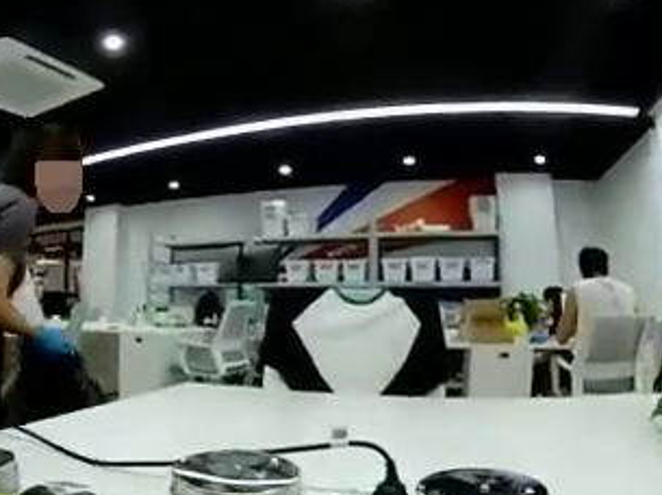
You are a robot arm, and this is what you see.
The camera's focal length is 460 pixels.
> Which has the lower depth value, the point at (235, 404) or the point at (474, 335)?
point at (235, 404)
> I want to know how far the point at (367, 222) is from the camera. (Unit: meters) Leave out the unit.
5.20
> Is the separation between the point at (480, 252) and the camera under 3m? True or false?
false
